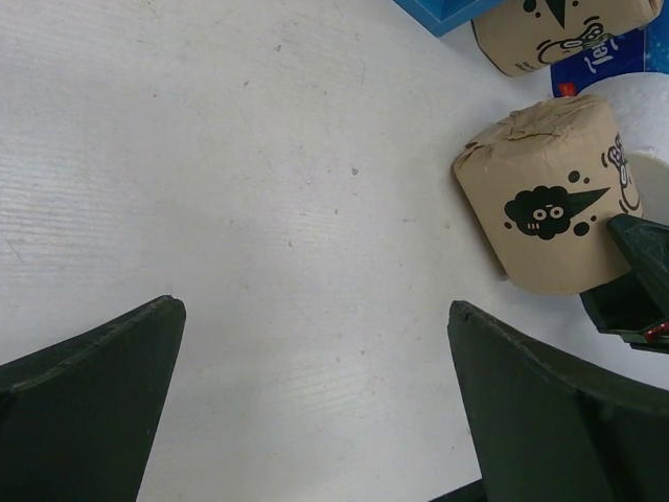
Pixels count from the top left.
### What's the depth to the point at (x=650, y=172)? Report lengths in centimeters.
35.6 cm.

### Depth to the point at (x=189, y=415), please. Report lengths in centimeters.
21.8 cm.

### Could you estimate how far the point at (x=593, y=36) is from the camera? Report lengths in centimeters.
34.6 cm.

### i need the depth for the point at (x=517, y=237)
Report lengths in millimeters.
325 mm.

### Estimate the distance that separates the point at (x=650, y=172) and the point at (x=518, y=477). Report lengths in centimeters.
35.4 cm.

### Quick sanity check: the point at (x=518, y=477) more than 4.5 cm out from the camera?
Yes.

